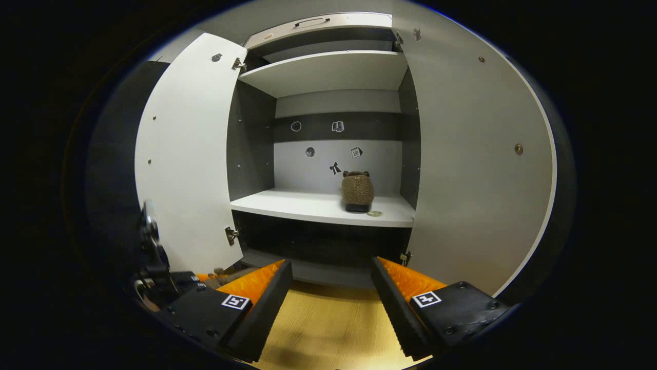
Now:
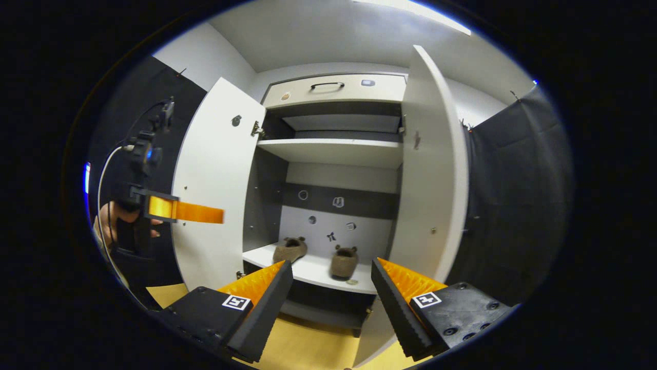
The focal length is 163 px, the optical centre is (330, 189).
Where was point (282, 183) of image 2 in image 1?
[270, 120]
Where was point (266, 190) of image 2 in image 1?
[253, 125]
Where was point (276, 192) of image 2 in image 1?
[265, 128]
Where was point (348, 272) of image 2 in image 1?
[367, 198]
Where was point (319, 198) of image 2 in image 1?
[315, 126]
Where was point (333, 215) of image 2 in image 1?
[333, 142]
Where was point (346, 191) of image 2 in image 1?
[344, 115]
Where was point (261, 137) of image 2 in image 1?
[242, 71]
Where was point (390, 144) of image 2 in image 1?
[388, 52]
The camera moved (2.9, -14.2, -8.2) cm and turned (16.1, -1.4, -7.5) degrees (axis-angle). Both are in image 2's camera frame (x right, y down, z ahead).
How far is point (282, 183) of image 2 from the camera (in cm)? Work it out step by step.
Same point in image 1: (270, 120)
Lens distortion: too large to triangulate
Depth ≈ 72.7 cm
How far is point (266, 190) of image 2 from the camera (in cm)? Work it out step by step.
Same point in image 1: (253, 125)
Lens distortion: too large to triangulate
Depth ≈ 62.0 cm
